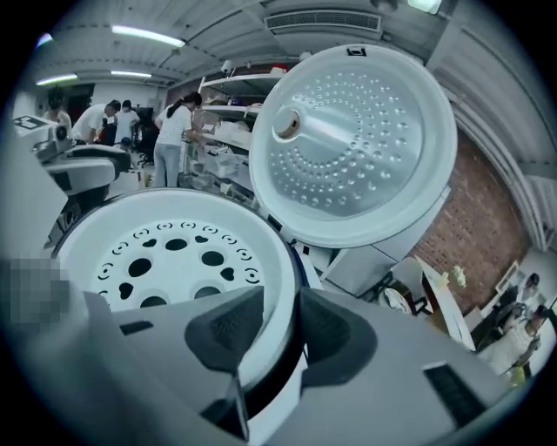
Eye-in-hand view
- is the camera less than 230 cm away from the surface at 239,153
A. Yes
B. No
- A
